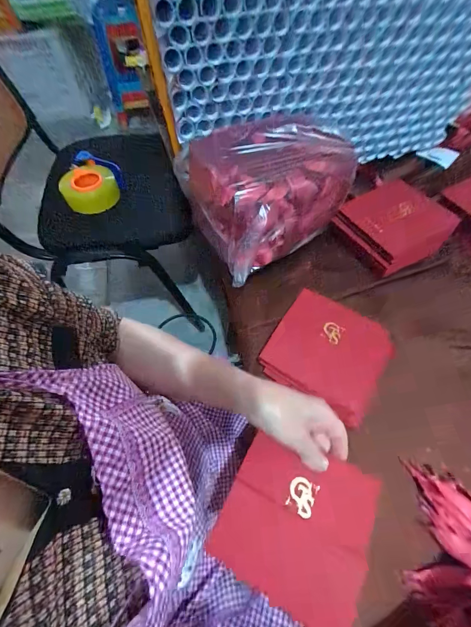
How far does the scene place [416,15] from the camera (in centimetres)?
43.7

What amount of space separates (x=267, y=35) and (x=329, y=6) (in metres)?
0.093

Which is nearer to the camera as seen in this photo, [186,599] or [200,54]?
[186,599]

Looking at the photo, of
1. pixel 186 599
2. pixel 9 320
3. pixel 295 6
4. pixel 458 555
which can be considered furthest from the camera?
pixel 295 6

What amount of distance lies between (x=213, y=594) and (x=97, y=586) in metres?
0.217

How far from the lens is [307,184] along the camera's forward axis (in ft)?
1.284

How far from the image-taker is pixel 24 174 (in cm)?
70.2

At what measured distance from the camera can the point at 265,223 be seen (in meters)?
0.389

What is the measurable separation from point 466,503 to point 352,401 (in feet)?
0.509

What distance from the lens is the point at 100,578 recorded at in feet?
0.634

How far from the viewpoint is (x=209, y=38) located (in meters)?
0.383

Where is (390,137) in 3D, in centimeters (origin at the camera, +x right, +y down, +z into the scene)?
(33.7, -38.2, 60.0)

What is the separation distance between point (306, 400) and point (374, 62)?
1.903 ft

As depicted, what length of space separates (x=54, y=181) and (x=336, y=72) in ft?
2.148

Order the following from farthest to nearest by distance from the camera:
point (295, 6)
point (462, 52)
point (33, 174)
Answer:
point (33, 174)
point (462, 52)
point (295, 6)

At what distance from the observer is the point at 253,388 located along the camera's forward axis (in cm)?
30.0

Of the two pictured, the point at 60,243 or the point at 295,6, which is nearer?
the point at 295,6

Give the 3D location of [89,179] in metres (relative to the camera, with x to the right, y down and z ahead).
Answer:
(-0.356, -0.329, 0.679)

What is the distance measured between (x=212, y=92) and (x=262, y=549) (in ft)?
2.121

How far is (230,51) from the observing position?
1.438 ft

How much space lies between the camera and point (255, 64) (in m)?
0.444

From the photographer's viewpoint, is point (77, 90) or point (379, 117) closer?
point (379, 117)

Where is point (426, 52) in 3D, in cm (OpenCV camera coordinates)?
(33.6, -45.9, 48.4)
